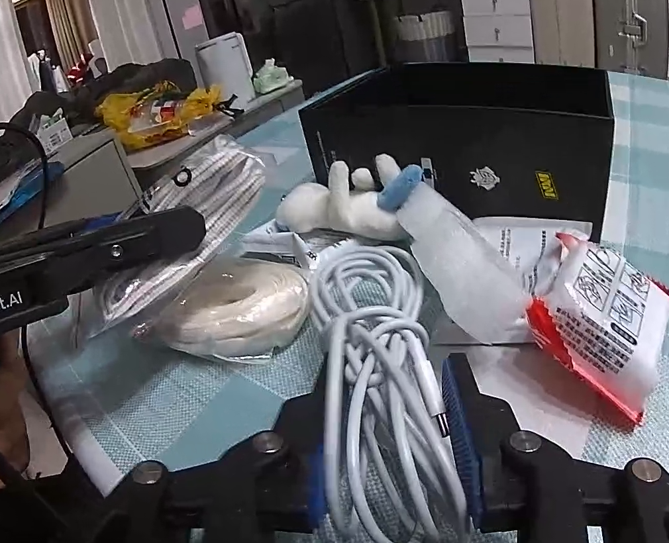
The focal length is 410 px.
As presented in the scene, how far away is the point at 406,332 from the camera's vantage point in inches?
4.78

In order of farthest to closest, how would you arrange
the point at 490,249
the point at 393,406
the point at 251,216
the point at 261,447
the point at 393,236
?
the point at 251,216 → the point at 393,236 → the point at 490,249 → the point at 393,406 → the point at 261,447

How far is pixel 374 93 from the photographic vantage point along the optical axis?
0.28 m

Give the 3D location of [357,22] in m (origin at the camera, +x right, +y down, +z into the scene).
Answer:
(0.086, -1.470, 2.093)

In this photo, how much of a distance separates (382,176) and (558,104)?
142mm

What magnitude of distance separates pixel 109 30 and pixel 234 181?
3.90m

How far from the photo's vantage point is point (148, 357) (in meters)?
0.20

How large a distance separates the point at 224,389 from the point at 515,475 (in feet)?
0.45

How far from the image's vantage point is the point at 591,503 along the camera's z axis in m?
0.06

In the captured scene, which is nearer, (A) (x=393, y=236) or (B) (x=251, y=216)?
(A) (x=393, y=236)

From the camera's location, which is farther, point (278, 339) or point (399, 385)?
point (278, 339)

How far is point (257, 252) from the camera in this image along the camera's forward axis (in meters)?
0.26

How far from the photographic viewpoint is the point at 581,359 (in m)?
0.12

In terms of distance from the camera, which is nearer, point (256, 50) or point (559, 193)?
point (559, 193)

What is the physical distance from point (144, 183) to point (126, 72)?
157.6cm

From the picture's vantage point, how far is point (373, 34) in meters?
2.17

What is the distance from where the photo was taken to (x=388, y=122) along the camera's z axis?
0.666ft

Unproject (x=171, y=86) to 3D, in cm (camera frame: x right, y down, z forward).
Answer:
(-52.7, -56.4, 110.4)

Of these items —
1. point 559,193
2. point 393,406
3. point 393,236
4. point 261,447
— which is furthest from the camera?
point 393,236

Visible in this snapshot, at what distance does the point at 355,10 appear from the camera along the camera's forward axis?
2.04 metres

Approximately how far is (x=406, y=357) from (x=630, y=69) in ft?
6.37

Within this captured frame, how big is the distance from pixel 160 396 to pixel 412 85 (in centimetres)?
28.1

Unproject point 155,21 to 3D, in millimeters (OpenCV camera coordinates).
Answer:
(-1700, -2189, 2893)
